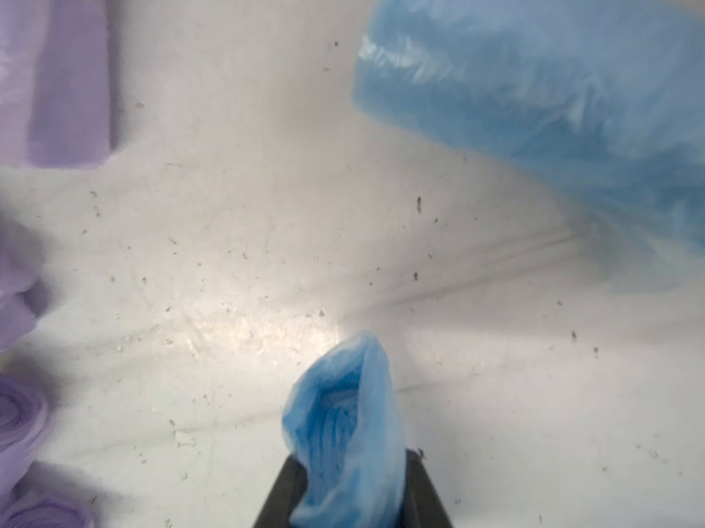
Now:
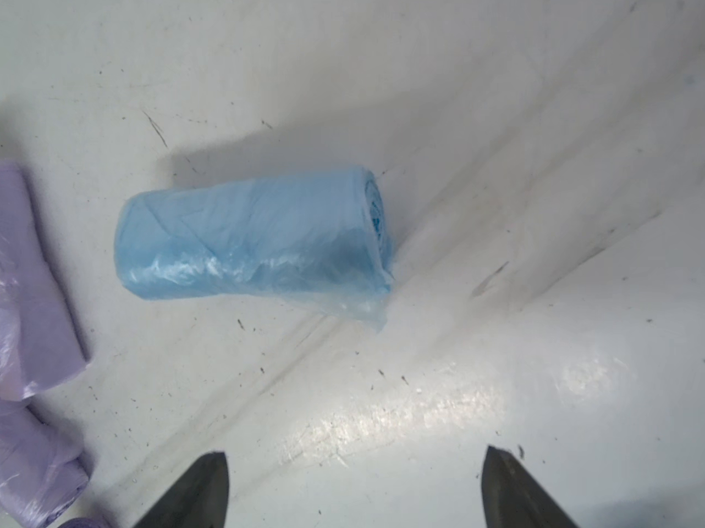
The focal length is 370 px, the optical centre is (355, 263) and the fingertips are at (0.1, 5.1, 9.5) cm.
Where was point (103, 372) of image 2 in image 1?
[131, 179]
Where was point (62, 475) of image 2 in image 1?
[7, 310]
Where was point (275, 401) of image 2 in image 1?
[410, 319]
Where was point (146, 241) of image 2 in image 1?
[457, 7]
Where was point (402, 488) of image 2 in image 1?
[514, 460]
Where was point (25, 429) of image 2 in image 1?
out of view
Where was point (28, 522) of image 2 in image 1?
out of view
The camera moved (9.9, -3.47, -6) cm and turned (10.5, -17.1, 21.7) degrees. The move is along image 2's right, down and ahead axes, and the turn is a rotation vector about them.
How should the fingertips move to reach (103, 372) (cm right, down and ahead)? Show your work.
In image 1: (131, 179)
Lens distortion: small
With the camera's turn undone = (131, 179) rotated by (-10.5, 17.1, -21.7) degrees = (260, 311)
Shift in x = 260 - 103 = 157 px
Pixels from centre = 260 - 355 = -95 px
Depth = (focal length * move right - pixels from centre * move ahead) / shift = (370 * 9.9 - (-95) * (-6)) / 157 = (3663 - 570) / 157 = 3093 / 157 = 19.7 cm
Right of the camera: about -13.4 cm
Down from the camera: about 5.4 cm
Offset = (right, down, depth) - fingertips = (-13.4, 5.4, 19.7) - (0.1, 5.1, 9.5) = (-13.5, 0.3, 10.2) cm
Is that point where the fingertips would close? no
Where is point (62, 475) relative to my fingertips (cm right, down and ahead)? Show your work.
In image 1: (7, 310)
Lens distortion: small
With the camera's turn undone = (7, 310) rotated by (-10.5, 17.1, -21.7) degrees = (203, 457)
Shift in x = 203 - 62 = 141 px
Pixels from centre = 203 - 355 = -152 px
Depth = (focal length * move right - pixels from centre * move ahead) / shift = (370 * 9.9 - (-152) * (-6)) / 141 = (3663 - 912) / 141 = 2751 / 141 = 19.5 cm
Right of the camera: about -15.5 cm
Down from the camera: about 10.5 cm
Offset = (right, down, depth) - fingertips = (-15.5, 10.5, 19.5) - (0.1, 5.1, 9.5) = (-15.6, 5.4, 10.0) cm
Is that point where the fingertips would close? no
